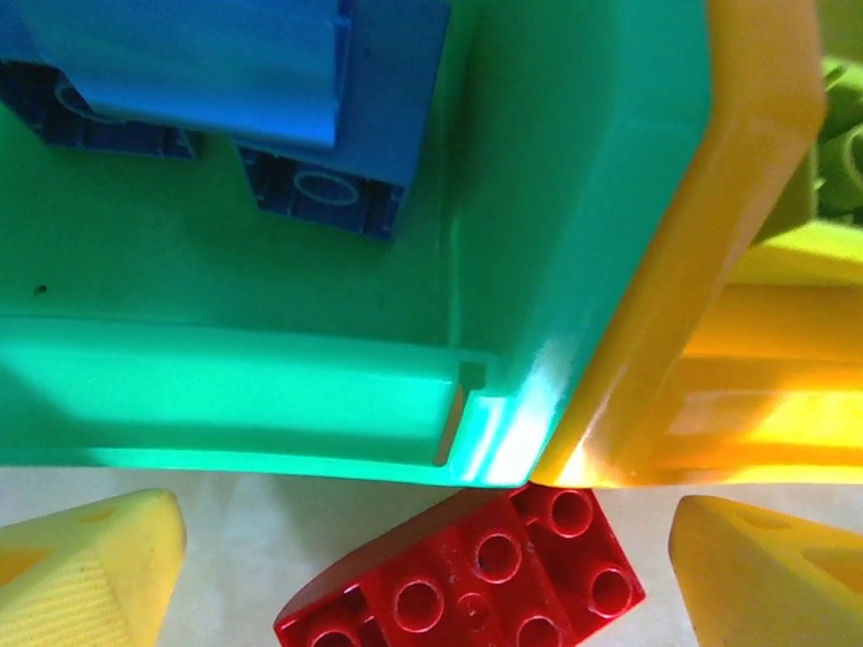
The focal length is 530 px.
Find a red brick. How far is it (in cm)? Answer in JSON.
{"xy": [472, 587], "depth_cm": 9.6}
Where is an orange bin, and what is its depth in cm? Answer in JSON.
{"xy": [704, 209], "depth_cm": 5.5}
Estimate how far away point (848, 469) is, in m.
0.10
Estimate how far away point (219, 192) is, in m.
0.12
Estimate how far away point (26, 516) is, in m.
0.10
